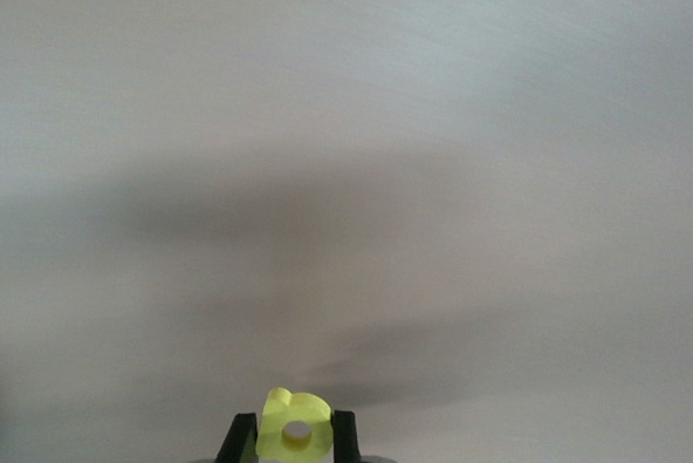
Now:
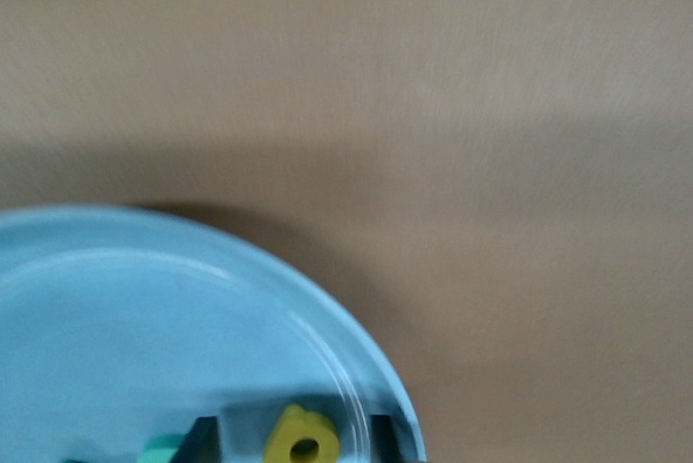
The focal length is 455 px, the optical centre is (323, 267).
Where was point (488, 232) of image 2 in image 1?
out of view
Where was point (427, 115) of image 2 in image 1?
out of view
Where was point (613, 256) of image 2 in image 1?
out of view
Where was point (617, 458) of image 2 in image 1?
[121, 299]
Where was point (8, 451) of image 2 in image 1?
out of view
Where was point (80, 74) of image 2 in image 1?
out of view
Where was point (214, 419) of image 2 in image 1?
on the gripper
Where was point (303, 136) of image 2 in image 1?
out of view
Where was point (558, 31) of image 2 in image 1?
out of view
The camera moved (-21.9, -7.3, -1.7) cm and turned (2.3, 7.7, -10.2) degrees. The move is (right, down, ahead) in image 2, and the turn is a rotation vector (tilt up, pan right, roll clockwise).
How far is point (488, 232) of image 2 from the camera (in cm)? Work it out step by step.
Match in image 1: out of view, so can't triangulate
Depth ≈ 14.9 cm
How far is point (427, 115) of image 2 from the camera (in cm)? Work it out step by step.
Match in image 1: out of view, so can't triangulate
Depth ≈ 13.8 cm
